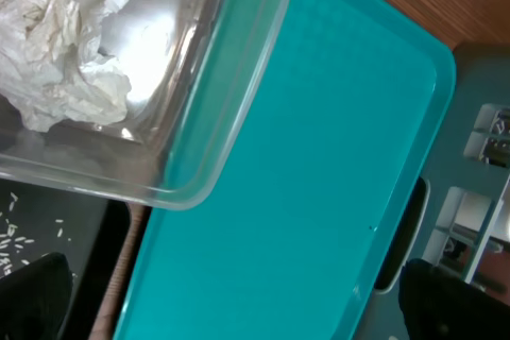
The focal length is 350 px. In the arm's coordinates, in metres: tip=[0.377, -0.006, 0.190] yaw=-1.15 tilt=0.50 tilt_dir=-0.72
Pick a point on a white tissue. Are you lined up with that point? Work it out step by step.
White tissue: at (34, 1)
Spot straight below the gripper: (122, 134)
Offset right in the picture ≈ -0.046 m
Offset up in the picture ≈ 0.085 m
Picture right, in the arm's axes = (cos(yaw), sin(yaw)) = (cos(-1.15), sin(-1.15)) = (0.408, -0.913)
Picture up, in the arm's axes = (-sin(yaw), cos(yaw)) = (0.913, 0.408)
Move = offset right · picture right + offset up · picture up = -0.046 · (0.408, -0.913) + 0.085 · (0.913, 0.408) = (0.059, 0.077) m
New position = tip + move = (0.377, -0.006) + (0.059, 0.077) = (0.436, 0.071) m
Length of the move = √(0.059² + 0.077²) = 0.097 m
Lined up (within 0.02 m)? 0.097 ≥ 0.02, so no
